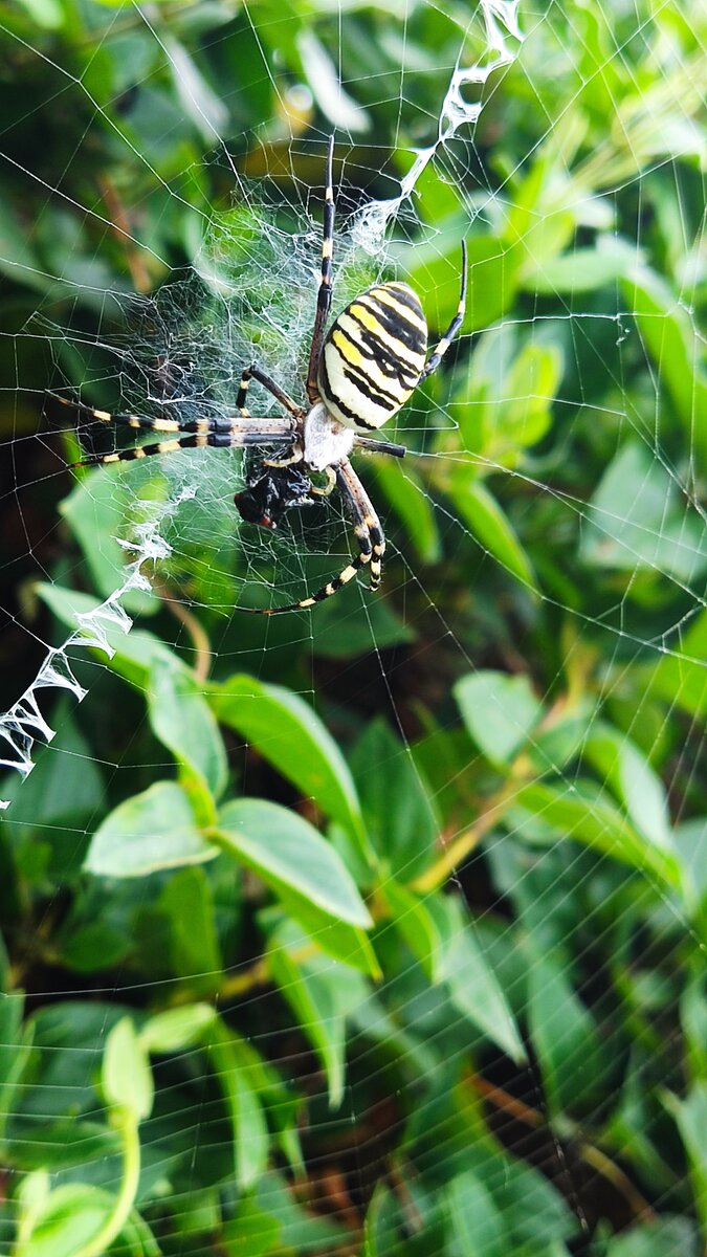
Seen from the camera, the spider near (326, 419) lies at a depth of 0.096 metres.
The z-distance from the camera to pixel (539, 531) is 0.092 metres.
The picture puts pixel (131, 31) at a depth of 0.069 metres.
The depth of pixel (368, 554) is 0.094 metres.
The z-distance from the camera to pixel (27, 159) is 0.069 metres.
